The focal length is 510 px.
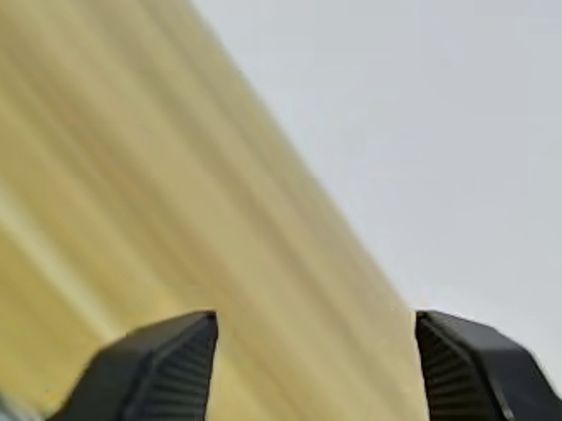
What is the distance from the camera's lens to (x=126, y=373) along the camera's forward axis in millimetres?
65

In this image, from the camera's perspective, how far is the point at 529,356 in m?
0.070

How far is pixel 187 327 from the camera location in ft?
0.273

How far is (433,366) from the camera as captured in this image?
0.083 m

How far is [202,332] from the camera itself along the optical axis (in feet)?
0.277

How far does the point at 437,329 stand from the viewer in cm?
8.4
